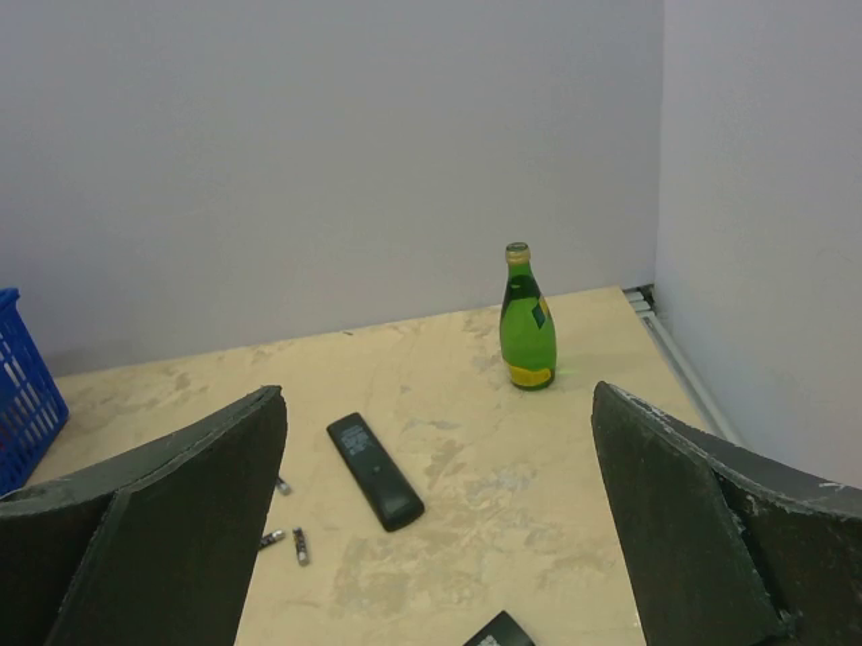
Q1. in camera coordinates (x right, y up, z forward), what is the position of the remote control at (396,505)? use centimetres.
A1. [-4.6, -17.6, 53.5]

